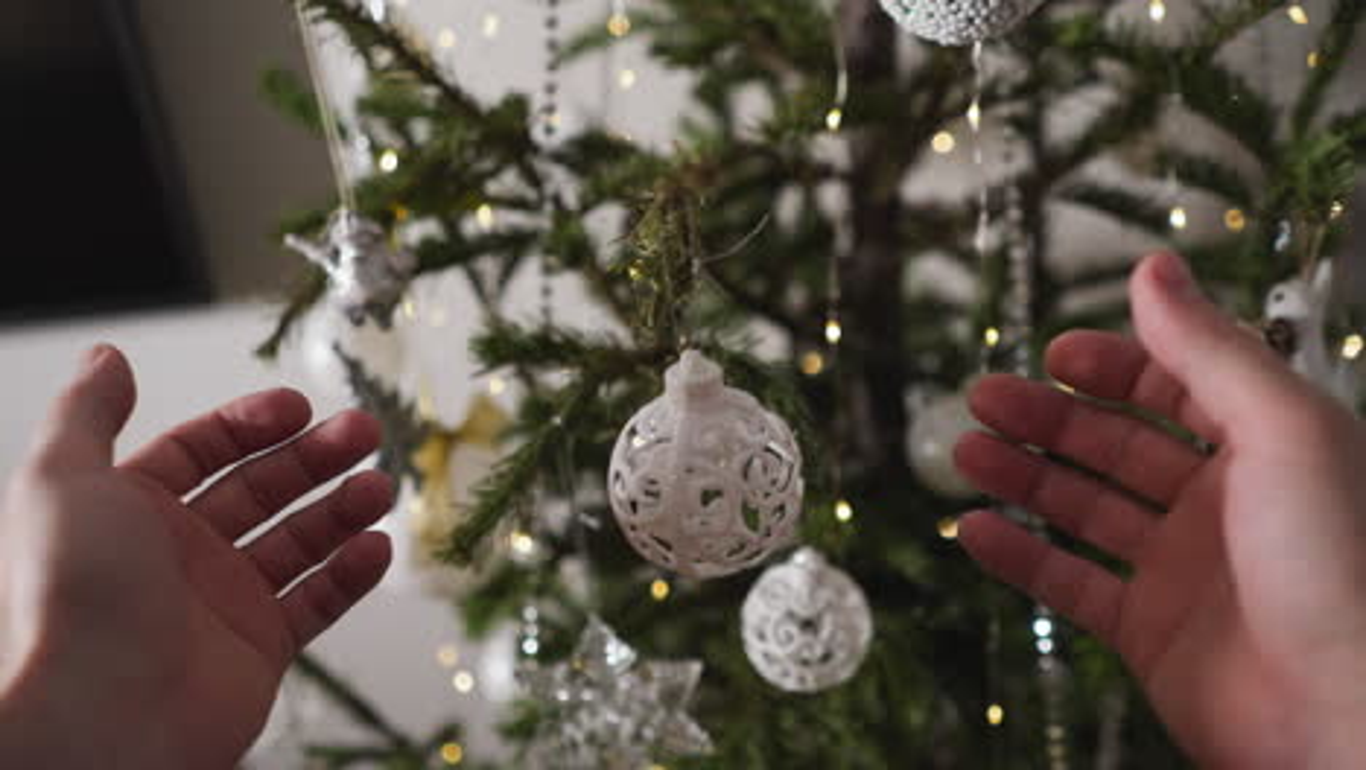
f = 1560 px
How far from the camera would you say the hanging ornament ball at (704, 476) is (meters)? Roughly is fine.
0.58 m.
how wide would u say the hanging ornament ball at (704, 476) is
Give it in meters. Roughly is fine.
0.07 m.
